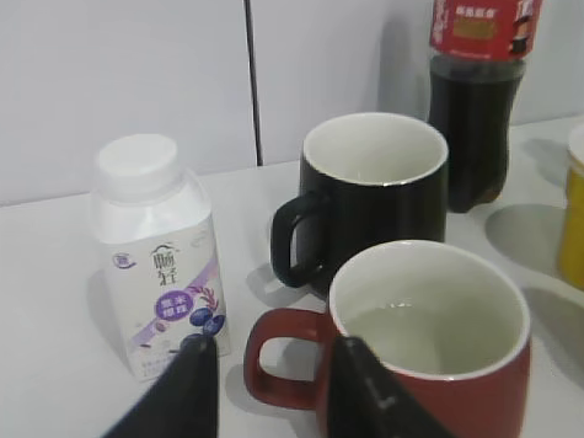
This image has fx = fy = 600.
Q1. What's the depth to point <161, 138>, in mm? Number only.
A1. 286

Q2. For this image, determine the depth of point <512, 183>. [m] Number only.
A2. 0.464

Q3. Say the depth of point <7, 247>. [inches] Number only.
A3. 16.2

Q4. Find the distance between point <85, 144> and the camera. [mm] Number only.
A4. 446

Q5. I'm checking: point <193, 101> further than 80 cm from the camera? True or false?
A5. false

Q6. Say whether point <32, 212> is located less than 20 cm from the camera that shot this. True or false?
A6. false

